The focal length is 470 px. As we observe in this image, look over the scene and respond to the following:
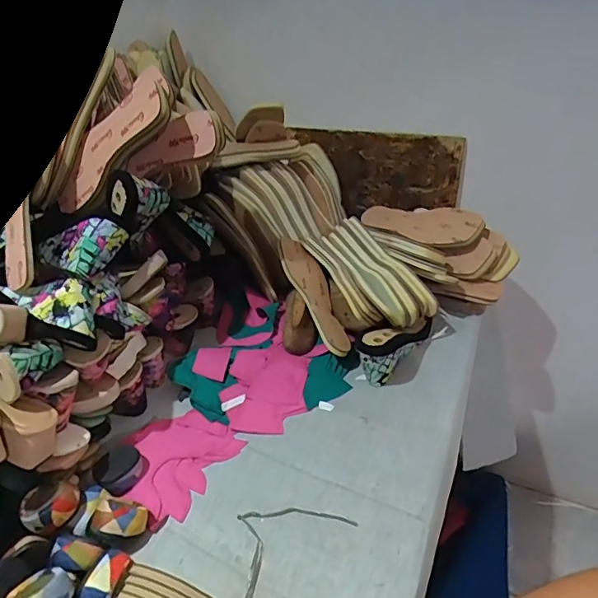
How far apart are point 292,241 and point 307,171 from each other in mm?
149

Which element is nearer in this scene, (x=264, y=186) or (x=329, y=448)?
(x=329, y=448)

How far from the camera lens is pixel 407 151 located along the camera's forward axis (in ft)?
2.824

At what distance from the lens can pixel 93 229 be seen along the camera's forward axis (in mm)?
608

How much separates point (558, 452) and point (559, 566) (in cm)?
29.8

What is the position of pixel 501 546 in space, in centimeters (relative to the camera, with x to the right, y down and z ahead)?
(52.7, 64.5, 122.6)

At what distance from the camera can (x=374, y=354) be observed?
0.683 metres

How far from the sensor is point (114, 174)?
2.026 ft

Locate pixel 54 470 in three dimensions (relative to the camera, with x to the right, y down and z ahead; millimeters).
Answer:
(-314, 221, 604)

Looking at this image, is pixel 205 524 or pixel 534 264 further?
pixel 534 264

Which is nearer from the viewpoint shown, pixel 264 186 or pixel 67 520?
pixel 67 520

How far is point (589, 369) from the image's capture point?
1.081 m

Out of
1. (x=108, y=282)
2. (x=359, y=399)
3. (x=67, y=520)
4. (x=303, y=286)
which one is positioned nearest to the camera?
(x=67, y=520)

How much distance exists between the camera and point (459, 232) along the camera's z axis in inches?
31.15

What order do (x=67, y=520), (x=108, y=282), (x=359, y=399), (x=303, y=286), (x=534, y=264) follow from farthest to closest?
1. (x=534, y=264)
2. (x=303, y=286)
3. (x=359, y=399)
4. (x=108, y=282)
5. (x=67, y=520)

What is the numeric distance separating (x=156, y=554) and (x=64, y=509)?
0.120 m

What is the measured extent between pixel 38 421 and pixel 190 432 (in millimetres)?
218

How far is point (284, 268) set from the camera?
0.808 meters

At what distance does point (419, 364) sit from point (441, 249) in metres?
0.202

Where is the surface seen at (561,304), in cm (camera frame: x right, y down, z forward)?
(53.7, 1.1, 96.1)

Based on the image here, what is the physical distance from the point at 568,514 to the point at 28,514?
52.75 inches

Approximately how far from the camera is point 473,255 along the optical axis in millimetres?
801

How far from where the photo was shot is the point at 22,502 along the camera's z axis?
21.60 inches
